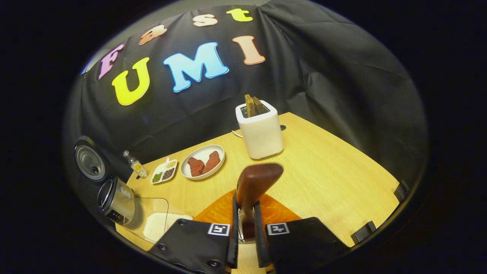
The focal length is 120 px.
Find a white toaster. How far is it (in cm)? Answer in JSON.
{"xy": [260, 129], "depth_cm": 33.8}
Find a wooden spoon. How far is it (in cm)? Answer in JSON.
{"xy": [256, 182], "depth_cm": 7.6}
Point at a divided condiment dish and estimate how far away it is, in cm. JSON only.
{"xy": [164, 171], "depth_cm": 46.9}
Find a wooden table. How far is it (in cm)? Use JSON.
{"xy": [335, 175], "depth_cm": 24.3}
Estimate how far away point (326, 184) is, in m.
0.232
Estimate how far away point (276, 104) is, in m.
0.825
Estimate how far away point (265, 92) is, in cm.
76.4
